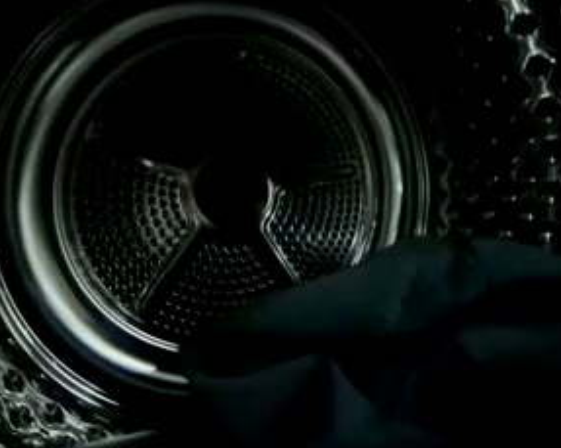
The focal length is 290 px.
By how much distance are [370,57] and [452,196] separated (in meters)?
0.243

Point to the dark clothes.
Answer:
[440,360]

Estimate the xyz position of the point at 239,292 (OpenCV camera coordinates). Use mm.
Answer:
(-56, 88, 401)

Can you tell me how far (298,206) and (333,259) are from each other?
0.094 m

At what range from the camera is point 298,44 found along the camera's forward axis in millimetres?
399

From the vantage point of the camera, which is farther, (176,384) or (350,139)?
(350,139)

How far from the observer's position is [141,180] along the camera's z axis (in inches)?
14.65

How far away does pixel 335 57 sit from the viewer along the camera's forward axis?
16.05 inches

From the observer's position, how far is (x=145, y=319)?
370mm

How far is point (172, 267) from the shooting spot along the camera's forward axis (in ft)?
1.240

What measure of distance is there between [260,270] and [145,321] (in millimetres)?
159

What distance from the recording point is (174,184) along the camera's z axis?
379 mm

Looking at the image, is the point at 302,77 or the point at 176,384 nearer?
the point at 176,384

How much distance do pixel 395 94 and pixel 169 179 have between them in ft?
1.088

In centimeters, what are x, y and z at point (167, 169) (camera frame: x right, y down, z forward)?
(-13.6, -6.6, 37.8)

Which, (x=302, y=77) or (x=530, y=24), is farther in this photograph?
(x=302, y=77)

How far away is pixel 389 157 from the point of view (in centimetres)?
43.7

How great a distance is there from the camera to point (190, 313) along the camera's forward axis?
0.383 m
